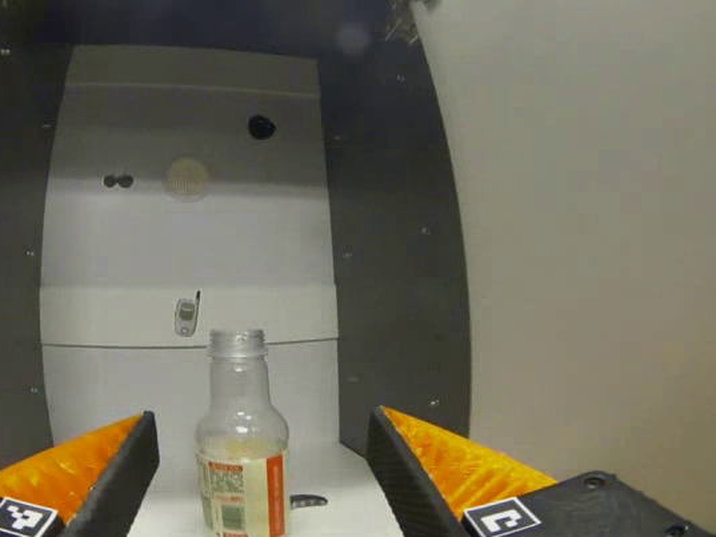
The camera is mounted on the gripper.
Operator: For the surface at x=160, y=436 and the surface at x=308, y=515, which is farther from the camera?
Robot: surface at x=160, y=436
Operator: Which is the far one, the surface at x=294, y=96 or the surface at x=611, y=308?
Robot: surface at x=294, y=96
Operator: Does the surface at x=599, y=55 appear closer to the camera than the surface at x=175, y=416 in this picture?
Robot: Yes
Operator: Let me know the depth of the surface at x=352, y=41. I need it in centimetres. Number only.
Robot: 39.0
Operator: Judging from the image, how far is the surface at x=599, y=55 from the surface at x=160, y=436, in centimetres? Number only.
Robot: 50.6
